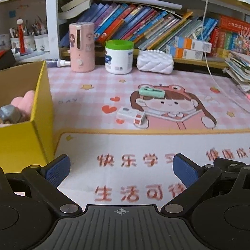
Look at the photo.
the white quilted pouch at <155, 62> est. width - 4.9 inches
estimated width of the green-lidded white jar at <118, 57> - 3.6 inches
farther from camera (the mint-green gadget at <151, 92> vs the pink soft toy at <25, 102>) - the mint-green gadget
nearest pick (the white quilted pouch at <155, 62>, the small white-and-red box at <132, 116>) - the small white-and-red box
